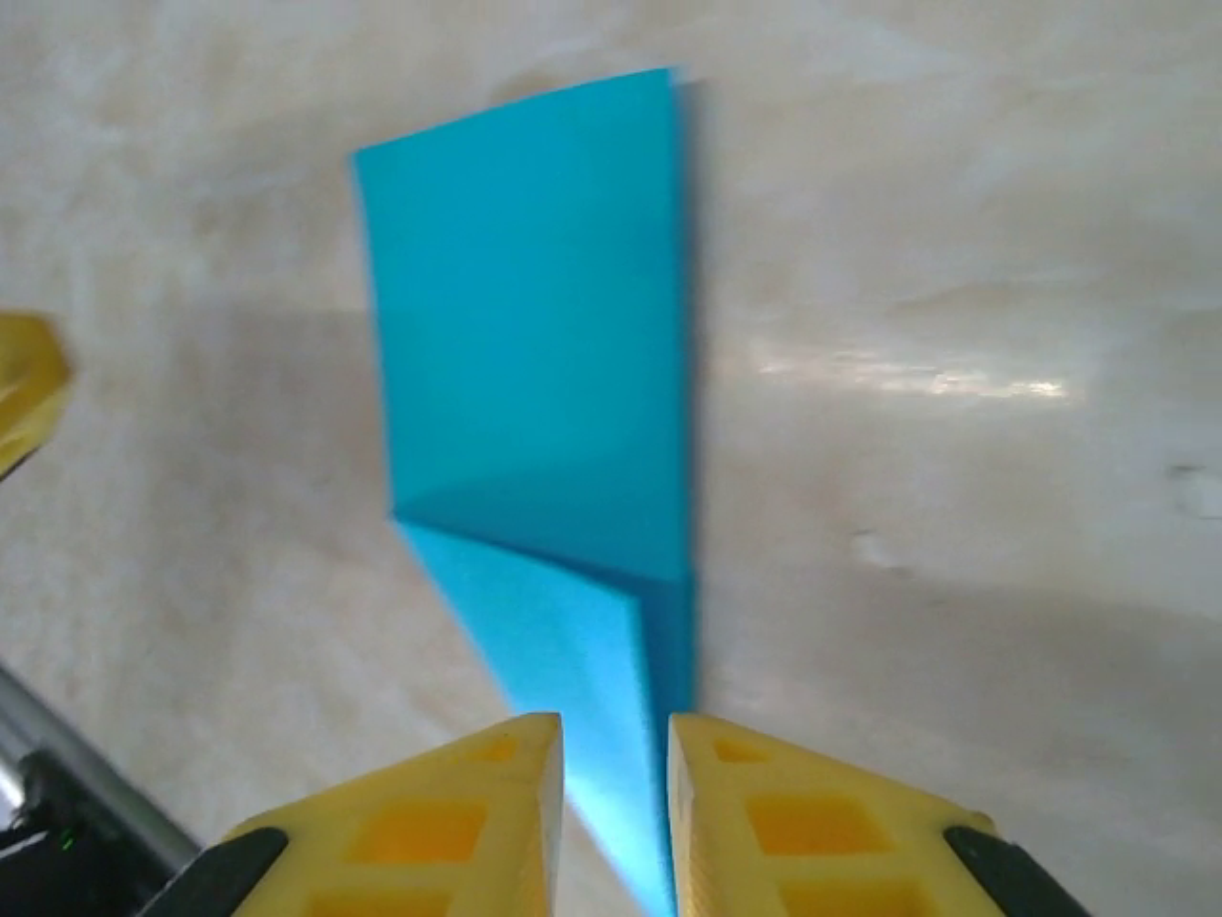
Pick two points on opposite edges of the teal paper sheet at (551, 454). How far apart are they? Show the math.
Physical size ≈ 17.2 cm
Edges: (513, 105), (594, 834)
Apparent size = √((594 - 513)² + (834 - 105)²) = 733 px
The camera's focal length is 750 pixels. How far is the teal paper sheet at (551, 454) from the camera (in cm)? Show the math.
Distance from the camera = focal length × physical size / apparent size = 750 × 17.2 / 733 = 17.6 cm
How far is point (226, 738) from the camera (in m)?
0.303
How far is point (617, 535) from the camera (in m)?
0.171
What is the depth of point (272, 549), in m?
0.266
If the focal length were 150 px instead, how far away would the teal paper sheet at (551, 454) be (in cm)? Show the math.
Distance from the camera = focal length × physical size / apparent size = 150 × 17.2 / 733 = 3.5 cm
